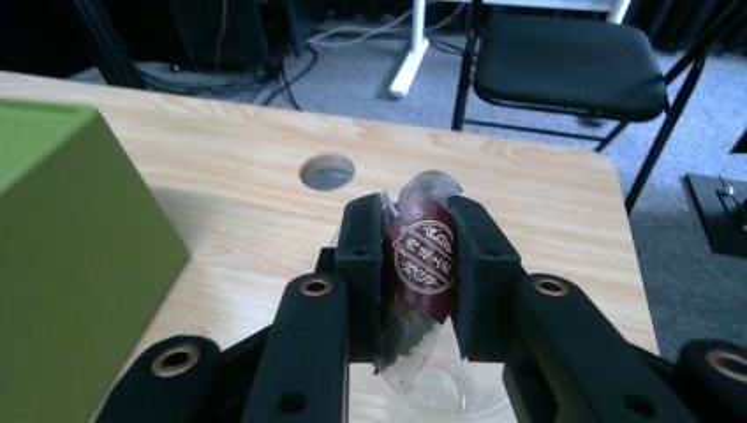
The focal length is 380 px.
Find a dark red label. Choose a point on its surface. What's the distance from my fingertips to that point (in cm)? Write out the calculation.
Where the fingertips would meet: pixel (403, 233), depth ~ 11.2 cm
Dark red label: pixel (418, 240), depth ~ 8.7 cm
Ahead = object depth - fingertip depth = 8.7 - 11.2 = -2.5 cm
Right of the fingertips ~ 0.1 cm
Down from the fingertips ~ 0.0 cm
Distance = sqrt(ahead**2 + right**2 + down**2) = sqrt((-2.5)**2 + 0.1**2 + 0.0**2) = 2.5 cm
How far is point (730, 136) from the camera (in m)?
1.29
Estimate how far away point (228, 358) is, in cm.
6.4
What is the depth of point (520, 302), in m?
0.07
